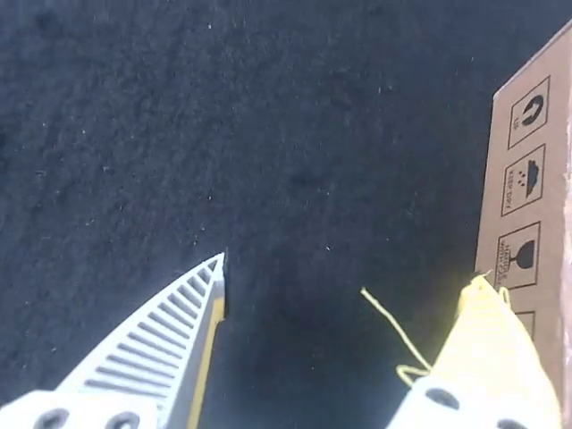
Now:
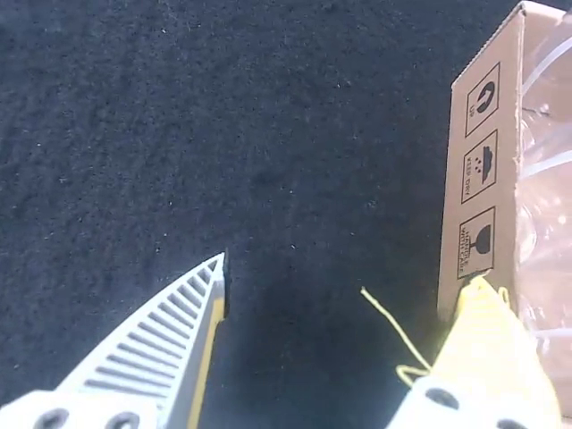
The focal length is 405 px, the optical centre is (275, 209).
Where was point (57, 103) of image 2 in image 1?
[103, 92]
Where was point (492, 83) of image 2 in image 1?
[540, 97]
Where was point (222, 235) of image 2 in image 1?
[259, 233]
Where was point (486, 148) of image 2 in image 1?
[532, 162]
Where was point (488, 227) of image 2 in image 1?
[531, 242]
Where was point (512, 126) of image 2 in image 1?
[563, 142]
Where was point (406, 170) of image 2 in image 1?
[444, 178]
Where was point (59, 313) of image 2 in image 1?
[97, 299]
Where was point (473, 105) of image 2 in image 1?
[518, 117]
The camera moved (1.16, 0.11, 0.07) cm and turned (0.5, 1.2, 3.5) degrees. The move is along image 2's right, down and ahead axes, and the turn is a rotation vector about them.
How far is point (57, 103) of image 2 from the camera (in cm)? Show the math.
In image 1: (103, 92)
Lens distortion: small
With the camera's turn undone = (103, 92) rotated by (-0.5, -1.2, -3.5) degrees = (87, 106)
Parallax in x = 87 - 57 = 30 px
Pixels from centre = 87 - 275 = -188 px
Depth = (focal length * move right - pixels from centre * move ahead) / parallax = (405 * 1.16 - (-188) * 0.07) / 30 = (469.8 - (-13.16)) / 30 = 482.96 / 30 = 16.1 cm
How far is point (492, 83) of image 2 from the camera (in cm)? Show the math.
In image 1: (540, 97)
Lens distortion: small
With the camera's turn undone = (540, 97) rotated by (-0.5, -1.2, -3.5) degrees = (520, 87)
Parallax in x = 520 - 492 = 28 px
Pixels from centre = 520 - 275 = 245 px
Depth = (focal length * move right - pixels from centre * move ahead) / parallax = (405 * 1.16 - 245 * 0.07) / 28 = (469.8 - 17.15) / 28 = 452.65 / 28 = 16.2 cm
